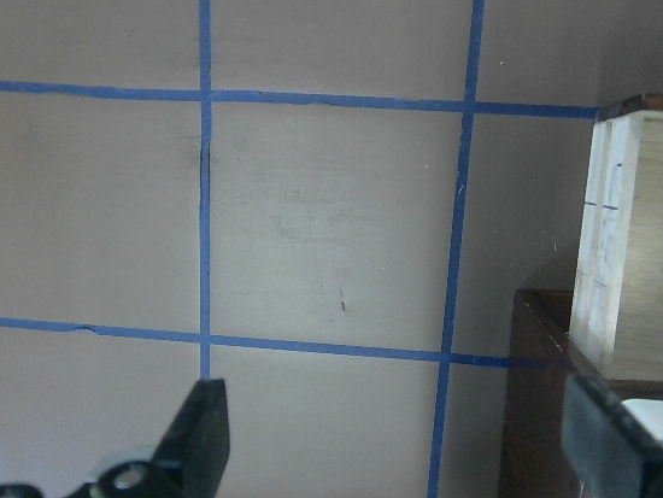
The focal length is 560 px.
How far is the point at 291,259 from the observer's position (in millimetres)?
544

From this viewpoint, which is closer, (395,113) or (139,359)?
(395,113)

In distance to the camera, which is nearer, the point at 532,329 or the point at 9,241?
the point at 532,329

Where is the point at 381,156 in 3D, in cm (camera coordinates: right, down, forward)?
(4.7, -8.7, 51.9)

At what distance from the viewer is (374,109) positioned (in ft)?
1.686

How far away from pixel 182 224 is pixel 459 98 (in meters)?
0.290

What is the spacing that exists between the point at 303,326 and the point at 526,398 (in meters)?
0.217

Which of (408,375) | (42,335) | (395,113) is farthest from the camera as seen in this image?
(42,335)

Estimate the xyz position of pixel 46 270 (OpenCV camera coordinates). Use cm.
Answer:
(-28.9, 2.2, 57.5)

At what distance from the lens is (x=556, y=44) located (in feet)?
1.596

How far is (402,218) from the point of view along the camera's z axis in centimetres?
52.5

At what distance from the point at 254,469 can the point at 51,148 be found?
0.382 m

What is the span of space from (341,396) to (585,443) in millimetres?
450

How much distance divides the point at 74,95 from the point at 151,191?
0.382 ft

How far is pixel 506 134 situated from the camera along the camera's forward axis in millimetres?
503

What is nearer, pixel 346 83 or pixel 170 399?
pixel 346 83

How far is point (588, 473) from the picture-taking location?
4.78 inches

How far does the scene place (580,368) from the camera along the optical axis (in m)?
0.372

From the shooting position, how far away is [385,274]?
53.5 centimetres

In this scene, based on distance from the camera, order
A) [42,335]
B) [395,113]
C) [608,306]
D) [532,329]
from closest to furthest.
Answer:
[608,306]
[532,329]
[395,113]
[42,335]

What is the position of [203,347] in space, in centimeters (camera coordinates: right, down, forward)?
(-12.9, 10.0, 56.8)

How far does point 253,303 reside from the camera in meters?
0.555

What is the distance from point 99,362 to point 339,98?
36.2cm
